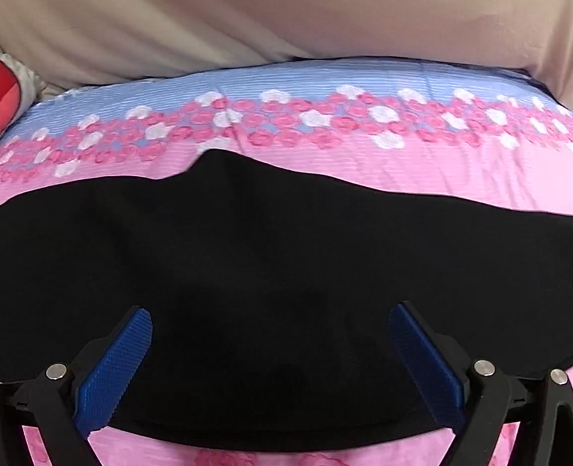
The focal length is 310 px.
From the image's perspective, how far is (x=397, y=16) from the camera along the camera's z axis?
0.300m

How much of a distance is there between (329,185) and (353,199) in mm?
24

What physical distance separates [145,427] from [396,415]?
0.496 feet

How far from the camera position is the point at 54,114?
0.387m

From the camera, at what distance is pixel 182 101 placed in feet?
1.224

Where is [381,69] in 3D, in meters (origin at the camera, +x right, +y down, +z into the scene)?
(0.149, -0.247, 0.402)

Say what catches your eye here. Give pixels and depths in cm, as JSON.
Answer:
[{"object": "black knit pants", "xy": [260, 263], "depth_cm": 21.1}]

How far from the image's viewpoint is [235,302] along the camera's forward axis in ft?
0.636

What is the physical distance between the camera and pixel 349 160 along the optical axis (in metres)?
0.294

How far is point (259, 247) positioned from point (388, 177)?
146 millimetres

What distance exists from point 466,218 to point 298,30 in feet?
1.030

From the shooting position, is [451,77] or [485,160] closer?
[485,160]

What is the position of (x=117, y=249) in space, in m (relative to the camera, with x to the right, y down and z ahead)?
(-0.132, 0.014, 0.213)

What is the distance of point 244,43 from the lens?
37.3cm

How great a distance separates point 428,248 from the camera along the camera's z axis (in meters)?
0.220

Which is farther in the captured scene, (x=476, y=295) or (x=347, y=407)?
(x=476, y=295)

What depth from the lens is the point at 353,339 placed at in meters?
0.181

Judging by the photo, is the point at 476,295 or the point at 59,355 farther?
the point at 476,295
